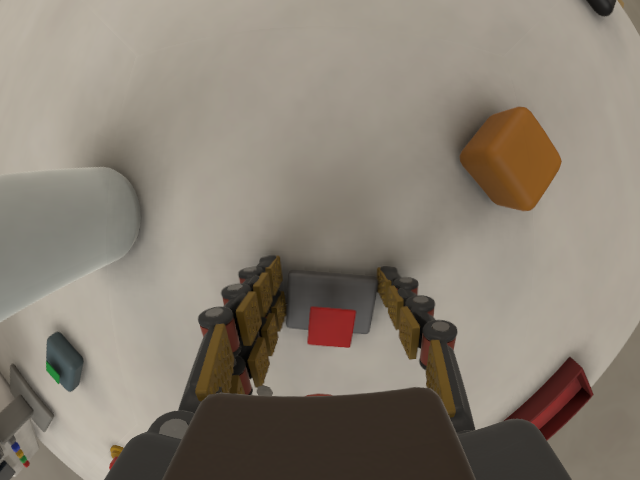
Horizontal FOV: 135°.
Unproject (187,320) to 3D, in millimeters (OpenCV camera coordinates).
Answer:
(-108, 65, 196)

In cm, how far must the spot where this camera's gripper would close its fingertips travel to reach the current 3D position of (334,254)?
2.8

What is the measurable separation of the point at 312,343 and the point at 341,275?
4.8 cm

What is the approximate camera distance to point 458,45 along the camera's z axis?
142 mm

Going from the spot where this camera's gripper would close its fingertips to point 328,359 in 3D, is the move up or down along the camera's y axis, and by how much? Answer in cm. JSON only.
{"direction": "down", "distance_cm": 6.0}

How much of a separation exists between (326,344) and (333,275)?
4.5 centimetres

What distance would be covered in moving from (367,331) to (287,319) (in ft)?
0.186

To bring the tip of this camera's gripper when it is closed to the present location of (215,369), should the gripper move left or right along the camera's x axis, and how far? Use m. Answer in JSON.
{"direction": "left", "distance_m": 0.038}

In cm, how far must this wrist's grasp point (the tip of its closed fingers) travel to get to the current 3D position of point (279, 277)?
3.5

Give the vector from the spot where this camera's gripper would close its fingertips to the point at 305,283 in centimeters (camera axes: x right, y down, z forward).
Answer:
(-1.6, -0.6, 0.9)

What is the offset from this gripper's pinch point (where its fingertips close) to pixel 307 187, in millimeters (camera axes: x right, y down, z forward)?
(-14, -67, 5)

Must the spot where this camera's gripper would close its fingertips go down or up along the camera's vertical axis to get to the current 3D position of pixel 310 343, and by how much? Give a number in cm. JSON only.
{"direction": "down", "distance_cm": 2.7}

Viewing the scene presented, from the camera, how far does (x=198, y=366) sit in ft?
0.228

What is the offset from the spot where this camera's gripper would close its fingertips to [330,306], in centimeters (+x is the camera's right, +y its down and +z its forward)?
(0.1, 1.0, 1.2)

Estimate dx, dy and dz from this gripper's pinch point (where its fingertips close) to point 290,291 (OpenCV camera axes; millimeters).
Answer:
(-26, 0, 11)

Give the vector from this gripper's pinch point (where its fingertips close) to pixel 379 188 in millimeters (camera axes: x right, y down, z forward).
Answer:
(32, -67, 3)

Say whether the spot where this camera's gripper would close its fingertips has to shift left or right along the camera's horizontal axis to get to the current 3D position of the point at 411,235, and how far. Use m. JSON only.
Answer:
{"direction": "right", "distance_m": 0.055}

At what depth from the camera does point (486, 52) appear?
0.463 ft

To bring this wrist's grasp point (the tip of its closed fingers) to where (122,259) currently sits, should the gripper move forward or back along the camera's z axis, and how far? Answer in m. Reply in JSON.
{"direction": "forward", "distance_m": 0.021}

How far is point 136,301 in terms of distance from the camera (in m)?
0.195
